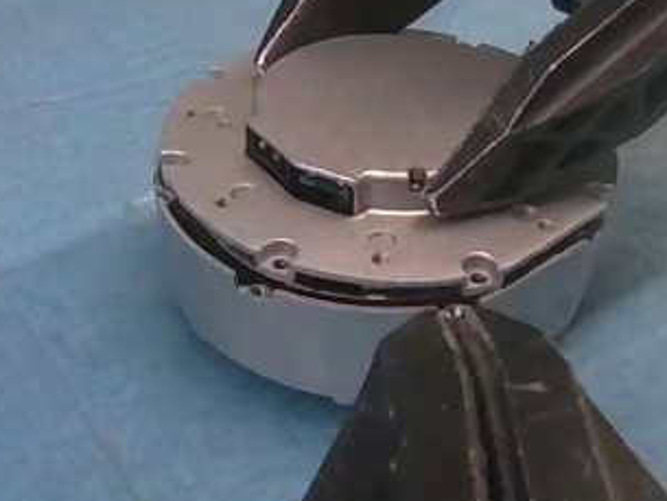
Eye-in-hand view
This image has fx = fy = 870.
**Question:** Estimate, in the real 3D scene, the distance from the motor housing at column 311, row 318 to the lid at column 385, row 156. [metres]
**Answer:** 0.033 m

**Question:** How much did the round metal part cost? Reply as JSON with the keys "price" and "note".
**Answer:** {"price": null, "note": "The price can't be told from the photo."}

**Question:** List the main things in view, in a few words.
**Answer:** round metal housing, dark gripper fingers, blue surface

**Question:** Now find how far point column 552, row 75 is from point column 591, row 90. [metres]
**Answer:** 0.007 m

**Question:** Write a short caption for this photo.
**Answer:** Dark gripper fingers surround a round silver metal housing on a blue surface.

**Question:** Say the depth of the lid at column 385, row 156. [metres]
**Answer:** 0.157 m

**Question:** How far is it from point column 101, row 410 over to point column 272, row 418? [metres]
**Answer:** 0.033 m

